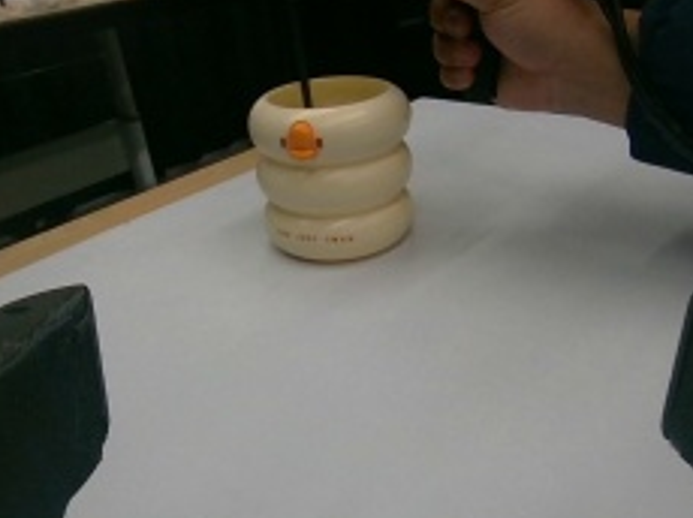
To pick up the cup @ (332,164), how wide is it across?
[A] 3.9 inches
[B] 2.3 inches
[A] 3.9 inches
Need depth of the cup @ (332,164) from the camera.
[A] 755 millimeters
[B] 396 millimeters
[B] 396 millimeters
